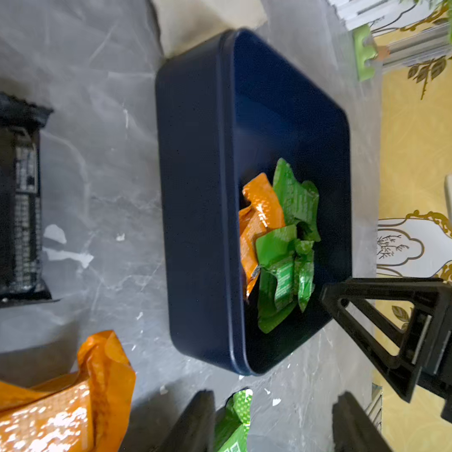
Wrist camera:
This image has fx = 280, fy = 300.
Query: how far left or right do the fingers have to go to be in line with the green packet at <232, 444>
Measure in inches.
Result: left by 1.1 in
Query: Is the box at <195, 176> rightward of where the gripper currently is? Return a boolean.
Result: false
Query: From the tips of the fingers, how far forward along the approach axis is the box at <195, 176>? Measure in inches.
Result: 3.8 in
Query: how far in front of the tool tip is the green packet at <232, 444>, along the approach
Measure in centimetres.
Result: 6.4 cm
